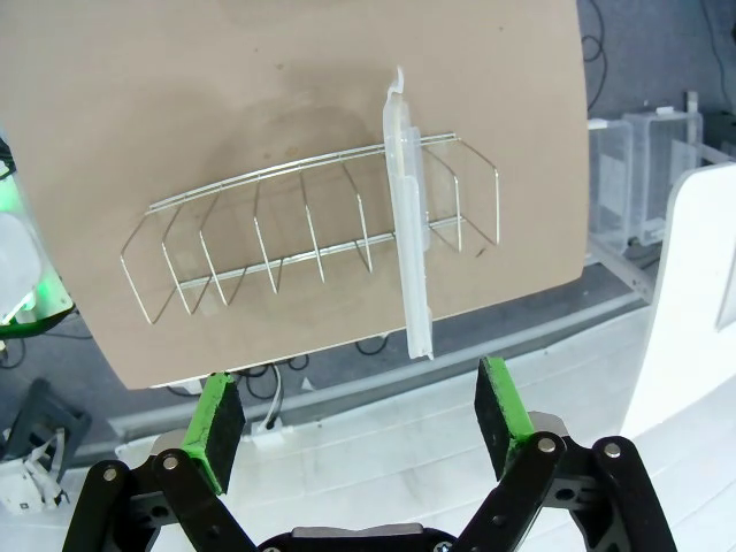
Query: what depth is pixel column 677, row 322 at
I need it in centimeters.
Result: ~58 centimeters.
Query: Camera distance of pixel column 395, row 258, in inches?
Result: ~17 inches.
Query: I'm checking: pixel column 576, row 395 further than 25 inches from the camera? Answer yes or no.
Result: Yes.
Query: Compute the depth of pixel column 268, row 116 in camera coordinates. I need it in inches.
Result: ~13 inches.
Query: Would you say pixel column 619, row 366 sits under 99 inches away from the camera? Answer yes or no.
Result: Yes.
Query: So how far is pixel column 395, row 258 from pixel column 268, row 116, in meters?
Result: ~0.19 meters.
